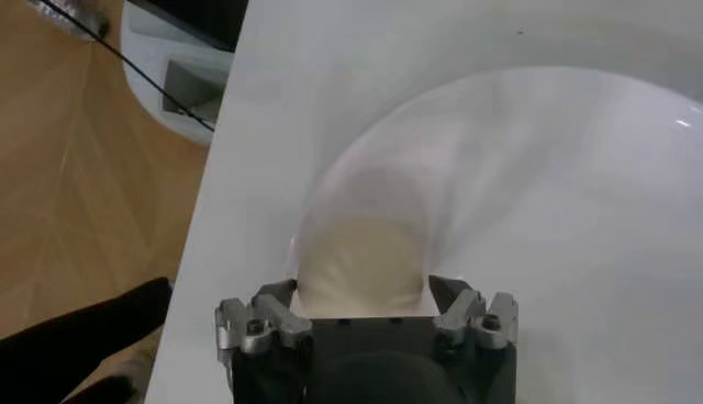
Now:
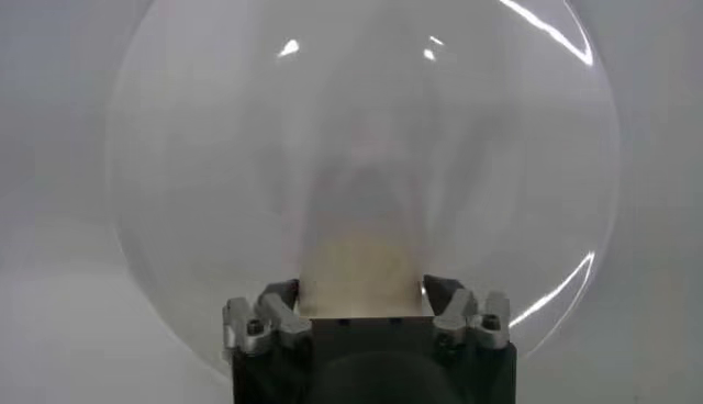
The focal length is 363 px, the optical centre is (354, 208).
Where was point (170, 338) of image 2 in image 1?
out of view
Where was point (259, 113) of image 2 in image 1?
[428, 246]
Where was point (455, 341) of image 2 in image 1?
on the gripper
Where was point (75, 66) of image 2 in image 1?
[273, 157]
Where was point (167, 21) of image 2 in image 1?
[369, 150]
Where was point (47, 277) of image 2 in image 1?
[209, 331]
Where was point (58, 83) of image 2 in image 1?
[256, 169]
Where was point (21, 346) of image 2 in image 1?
[178, 380]
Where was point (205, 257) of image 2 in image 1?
hidden
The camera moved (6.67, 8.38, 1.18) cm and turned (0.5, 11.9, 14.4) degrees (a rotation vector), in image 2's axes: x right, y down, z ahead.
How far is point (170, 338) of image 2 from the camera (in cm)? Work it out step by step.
Same point in image 1: out of view, so can't triangulate
Depth ≈ 24.3 cm
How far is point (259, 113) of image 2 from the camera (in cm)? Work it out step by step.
Same point in image 1: (428, 246)
Lens distortion: small
Corrected for the turn = (428, 246) rotated by (-0.5, -11.9, -14.4) degrees = (360, 238)
Parallax in y = 238 - 113 = 125 px
Pixels from centre = 238 - 208 = 30 px
Depth = (focal length · move down - pixels from centre · move ahead) / parallax = (363 · 8.38 - 30 · 1.18) / 125 = (3041.94 - 35.4) / 125 = 3006.54 / 125 = 24.1 cm
